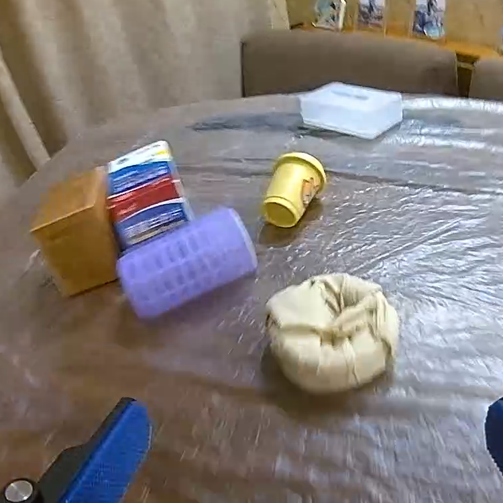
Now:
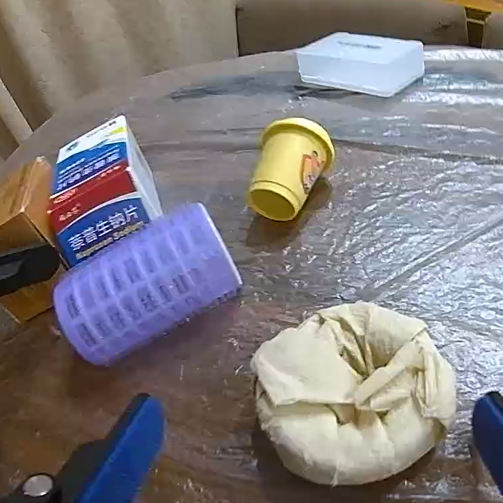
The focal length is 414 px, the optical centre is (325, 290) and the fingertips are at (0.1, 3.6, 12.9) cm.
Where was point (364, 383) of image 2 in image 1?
[338, 318]
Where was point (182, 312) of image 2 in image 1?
[213, 282]
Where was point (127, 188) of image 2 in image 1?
[173, 195]
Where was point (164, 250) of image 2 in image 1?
[204, 238]
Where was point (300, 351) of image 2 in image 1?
[298, 298]
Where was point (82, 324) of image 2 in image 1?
[140, 285]
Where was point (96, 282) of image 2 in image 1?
[153, 256]
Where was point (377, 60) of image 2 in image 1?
[363, 108]
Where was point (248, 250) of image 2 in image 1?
[260, 246]
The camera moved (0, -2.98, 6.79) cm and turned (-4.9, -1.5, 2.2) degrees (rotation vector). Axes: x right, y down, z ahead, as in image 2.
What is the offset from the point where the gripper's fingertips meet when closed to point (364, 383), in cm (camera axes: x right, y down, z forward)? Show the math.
Match in image 1: (338, 318)
Lens distortion: small
Without the rotation = (338, 318) rotated by (4.9, 1.5, -2.2) degrees = (349, 282)
Shift in y = 282 - 383 = -101 px
Pixels from centre = 282 - 290 = -8 px
Depth = (focal length * move down - pixels from centre * move ahead) / shift = (414 * (-2.98) - (-8) * 6.79) / (-101) = (-1233.72 - (-54.32)) / (-101) = -1179.4 / (-101) = 11.7 cm
Right of the camera = (x - centre x) * depth / focal length = (364 - 325) * 11.7 / 414 = 1.1 cm
Down from the camera = (y - centre y) * depth / focal length = (383 - 290) * 11.7 / 414 = 2.6 cm
From the fingertips = (right, down, depth) - fingertips = (1.1, 2.6, 11.7) - (0.1, 3.6, 12.9) = (1.0, -1.0, -1.2) cm
Between the fingers? maybe
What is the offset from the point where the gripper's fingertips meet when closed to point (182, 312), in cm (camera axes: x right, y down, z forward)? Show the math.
Match in image 1: (213, 282)
Lens distortion: small
Without the rotation = (213, 282) rotated by (4.9, 1.5, -2.2) degrees = (223, 251)
Shift in y = 251 - 312 = -61 px
Pixels from centre = 251 - 290 = -39 px
Depth = (focal length * move down - pixels from centre * move ahead) / shift = (414 * (-2.98) - (-39) * 6.79) / (-61) = (-1233.72 - (-264.81)) / (-61) = -968.91 / (-61) = 15.9 cm
Right of the camera: about -5.7 cm
Down from the camera: about 0.9 cm
From the fingertips = (right, down, depth) - fingertips = (-5.7, 0.9, 15.9) - (0.1, 3.6, 12.9) = (-5.8, -2.7, 3.0) cm
Between the fingers? no
